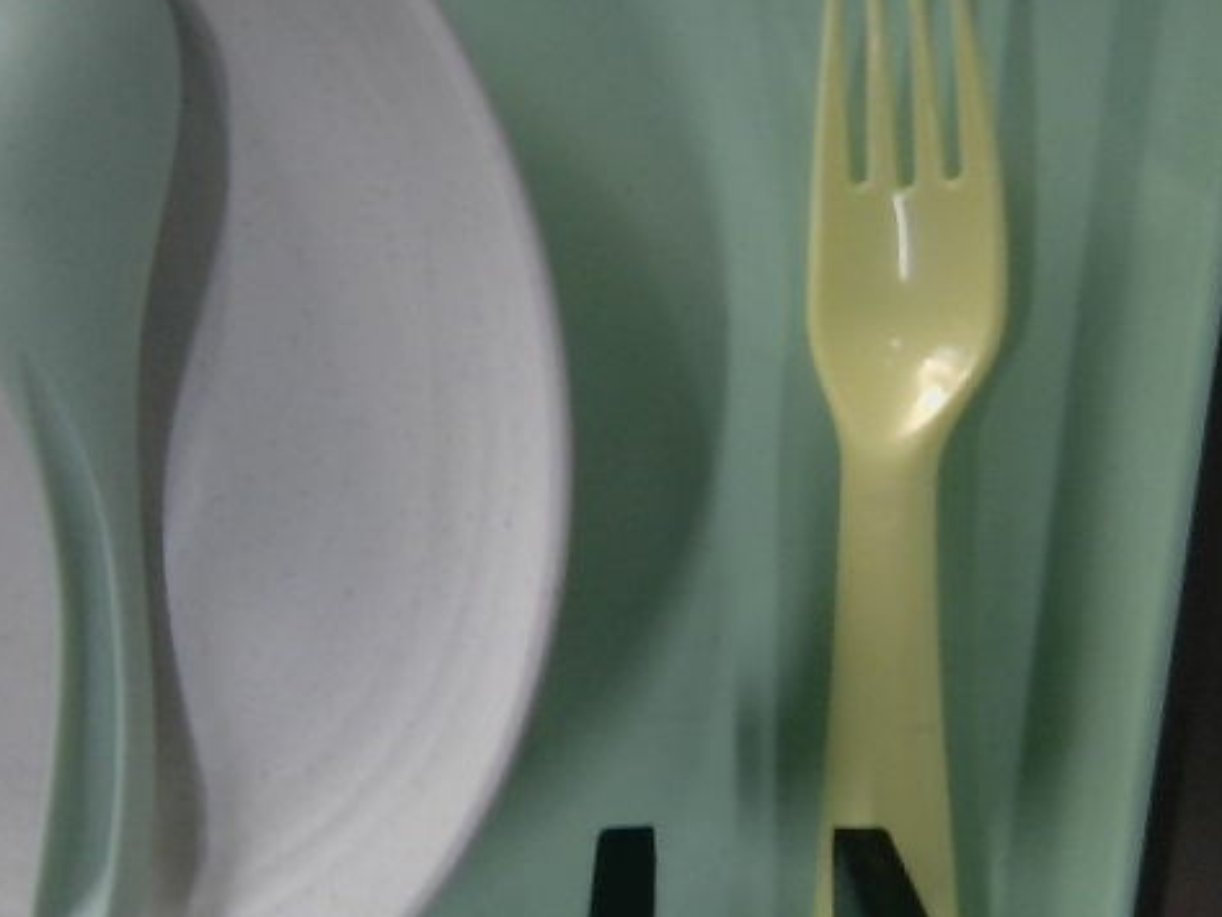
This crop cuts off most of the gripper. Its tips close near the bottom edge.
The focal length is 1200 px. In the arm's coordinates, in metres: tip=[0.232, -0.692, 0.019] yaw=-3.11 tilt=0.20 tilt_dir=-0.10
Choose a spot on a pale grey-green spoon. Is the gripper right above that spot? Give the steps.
Pale grey-green spoon: pixel (55, 114)
Where the gripper would land: (757, 860)
Offset right in the image ≈ -0.093 m
Offset up in the image ≈ 0.109 m
Image right, in the arm's axes = (cos(yaw), sin(yaw)) = (cos(-3.11), sin(-3.11)) = (-1.000, -0.032)
Image up, in the arm's axes = (-sin(yaw), cos(yaw)) = (0.032, -1.000)
Move = offset right * image right + offset up * image up = -0.093 * (-1.000, -0.032) + 0.109 * (0.032, -1.000) = (0.096, -0.106) m
Goal = tip + move = (0.232, -0.692) + (0.096, -0.106) = (0.328, -0.798) m
Distance to move = sqrt(0.096^2 + (-0.106)^2) = 0.143 m
Lined up (within 0.02 m)? 0.143 >= 0.02, so no
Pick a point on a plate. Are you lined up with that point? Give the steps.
Plate: pixel (357, 404)
Where the gripper would land: (757, 860)
Offset right in the image ≈ -0.056 m
Offset up in the image ≈ 0.068 m
Image right, in the arm's axes = (cos(yaw), sin(yaw)) = (cos(-3.11), sin(-3.11)) = (-1.000, -0.032)
Image up, in the arm's axes = (-sin(yaw), cos(yaw)) = (0.032, -1.000)
Move = offset right * image right + offset up * image up = -0.056 * (-1.000, -0.032) + 0.068 * (0.032, -1.000) = (0.058, -0.066) m
Goal = tip + move = (0.232, -0.692) + (0.058, -0.066) = (0.290, -0.758) m
Distance to move = sqrt(0.058^2 + (-0.066)^2) = 0.088 m
Lined up (within 0.02 m)? 0.088 >= 0.02, so no
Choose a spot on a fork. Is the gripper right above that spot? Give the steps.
Fork: pixel (902, 244)
Where the gripper would land: (757, 860)
Offset right in the image ≈ 0.022 m
Offset up in the image ≈ 0.087 m
Image right, in the arm's axes = (cos(yaw), sin(yaw)) = (cos(-3.11), sin(-3.11)) = (-1.000, -0.032)
Image up, in the arm's axes = (-sin(yaw), cos(yaw)) = (0.032, -1.000)
Move = offset right * image right + offset up * image up = 0.022 * (-1.000, -0.032) + 0.087 * (0.032, -1.000) = (-0.019, -0.088) m
Goal = tip + move = (0.232, -0.692) + (-0.019, -0.088) = (0.213, -0.780) m
Distance to move = sqrt((-0.019)^2 + (-0.088)^2) = 0.090 m
Lined up (within 0.02 m)? 0.090 >= 0.02, so no
